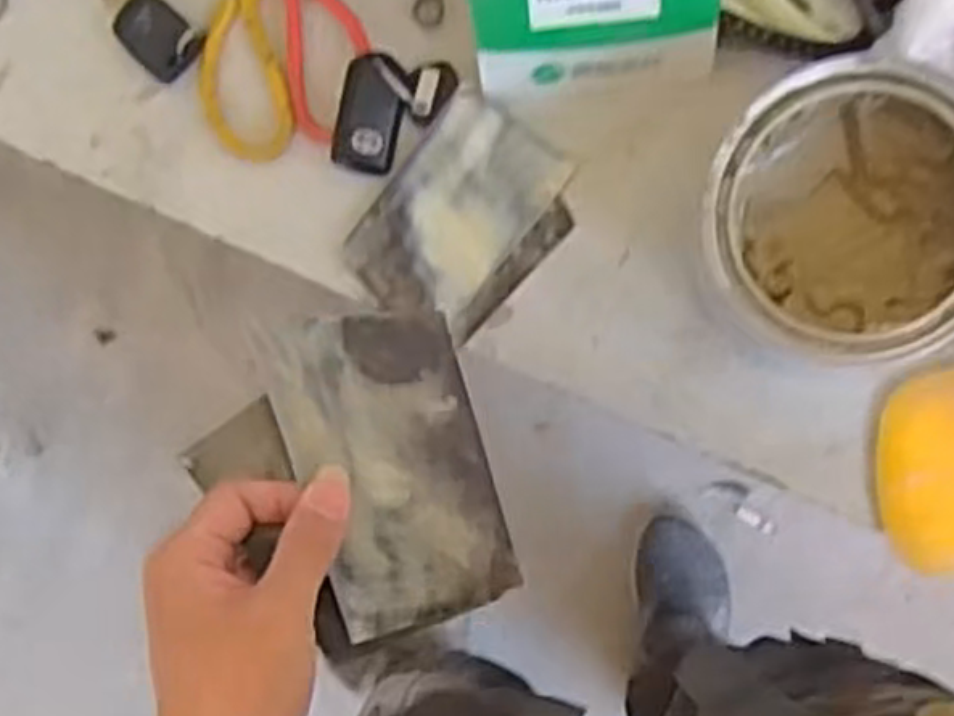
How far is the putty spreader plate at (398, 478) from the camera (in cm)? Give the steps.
Edge pixels: (337, 315), (431, 629)
Real size ~ 12.9 cm
Apparent size = sqrt((431 - 337)**2 + (629 - 315)**2) = 328 px
Focal length ~ 1170 px
Distance from the camera = focal length * real size / apparent size = 1170 * 12.9 / 328 = 46.0 cm
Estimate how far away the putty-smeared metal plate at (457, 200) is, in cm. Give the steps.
Edge pixels: (530, 130), (380, 307)
Real size ~ 12.2 cm
Apparent size = sqrt((530 - 380)**2 + (307 - 130)**2) = 232 px
Distance from the camera = focal length * real size / apparent size = 1170 * 12.2 / 232 = 61.5 cm
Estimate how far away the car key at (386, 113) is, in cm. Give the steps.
Edge pixels: (340, 94), (456, 93)
Real size ~ 6.0 cm
Apparent size = sqrt((456 - 340)**2 + (94 - 93)**2) = 116 px
Distance from the camera = focal length * real size / apparent size = 1170 * 6.0 / 116 = 60.5 cm
